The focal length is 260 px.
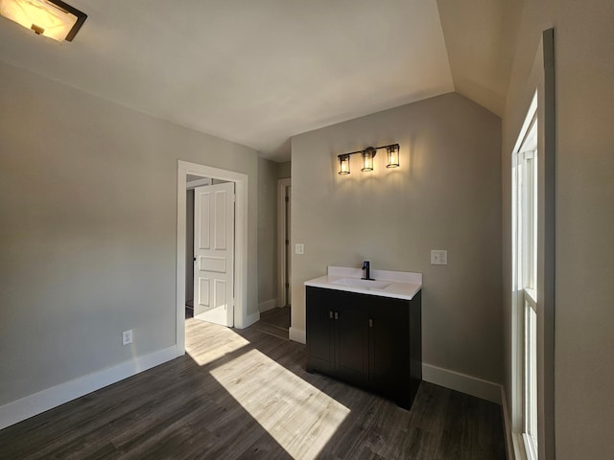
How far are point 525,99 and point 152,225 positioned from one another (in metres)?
2.91

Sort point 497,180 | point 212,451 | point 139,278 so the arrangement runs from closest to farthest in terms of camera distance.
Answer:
point 212,451 → point 497,180 → point 139,278

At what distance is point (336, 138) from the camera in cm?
286

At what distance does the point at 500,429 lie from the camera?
1.76m

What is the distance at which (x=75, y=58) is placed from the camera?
175 cm

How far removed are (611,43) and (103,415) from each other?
2.99m

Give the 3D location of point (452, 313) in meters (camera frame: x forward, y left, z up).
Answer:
(2.22, -1.25, -0.72)

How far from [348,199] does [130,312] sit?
240cm

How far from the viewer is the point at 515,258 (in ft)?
4.80

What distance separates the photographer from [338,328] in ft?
7.48

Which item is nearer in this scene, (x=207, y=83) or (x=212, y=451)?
(x=212, y=451)

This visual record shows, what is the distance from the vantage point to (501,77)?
1.57 meters

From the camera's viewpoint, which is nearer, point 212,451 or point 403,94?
point 212,451

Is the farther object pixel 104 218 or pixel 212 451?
pixel 104 218

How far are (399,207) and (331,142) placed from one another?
1073mm

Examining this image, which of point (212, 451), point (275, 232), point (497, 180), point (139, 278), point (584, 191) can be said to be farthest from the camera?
point (275, 232)

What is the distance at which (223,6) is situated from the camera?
1.34m

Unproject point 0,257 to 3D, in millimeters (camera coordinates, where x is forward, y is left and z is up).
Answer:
(1758, 2088, -186)

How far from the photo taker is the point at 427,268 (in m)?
2.33

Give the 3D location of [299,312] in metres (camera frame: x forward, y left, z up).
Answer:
(3.17, 0.09, -1.02)

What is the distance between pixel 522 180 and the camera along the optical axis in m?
1.44

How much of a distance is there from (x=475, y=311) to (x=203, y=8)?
109 inches

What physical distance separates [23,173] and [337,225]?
2593 millimetres
